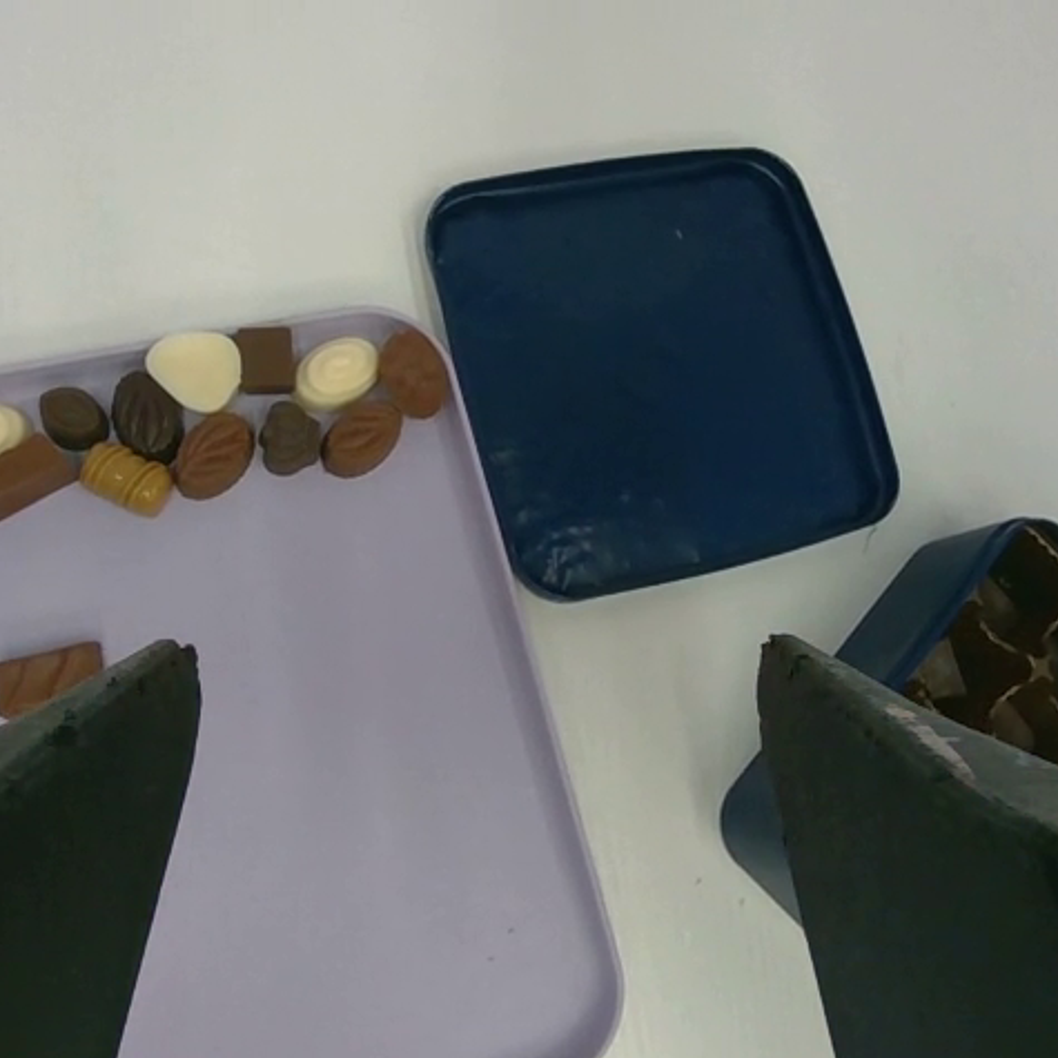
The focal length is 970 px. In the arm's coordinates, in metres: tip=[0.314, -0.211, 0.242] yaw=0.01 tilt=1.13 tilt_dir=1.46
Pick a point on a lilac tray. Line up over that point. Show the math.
Lilac tray: pixel (384, 934)
Where the gripper would land: (340, 720)
Offset right in the image ≈ 0.017 m
Offset up in the image ≈ -0.078 m
Image right, in the arm's axes = (cos(yaw), sin(yaw)) = (cos(0.01), sin(0.01)) = (1.000, 0.010)
Image up, in the arm's axes = (-sin(yaw), cos(yaw)) = (-0.010, 1.000)
Move = offset right * image right + offset up * image up = 0.017 * (1.000, 0.010) + (-0.078) * (-0.010, 1.000) = (0.018, -0.078) m
Goal = tip + move = (0.314, -0.211) + (0.018, -0.078) = (0.332, -0.289) m
Distance to move = sqrt(0.018^2 + (-0.078)^2) = 0.080 m
Lined up to begin with (within 0.02 m)? 0.080 >= 0.02, so no
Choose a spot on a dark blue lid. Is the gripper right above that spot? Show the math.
Dark blue lid: pixel (658, 357)
Where the gripper would land: (340, 720)
Offset right in the image ≈ 0.135 m
Offset up in the image ≈ 0.158 m
Image right, in the arm's axes = (cos(yaw), sin(yaw)) = (cos(0.01), sin(0.01)) = (1.000, 0.010)
Image up, in the arm's axes = (-sin(yaw), cos(yaw)) = (-0.010, 1.000)
Move = offset right * image right + offset up * image up = 0.135 * (1.000, 0.010) + 0.158 * (-0.010, 1.000) = (0.133, 0.159) m
Goal = tip + move = (0.314, -0.211) + (0.133, 0.159) = (0.447, -0.052) m
Distance to move = sqrt(0.133^2 + 0.159^2) = 0.207 m
Lined up (within 0.02 m)? 0.207 >= 0.02, so no
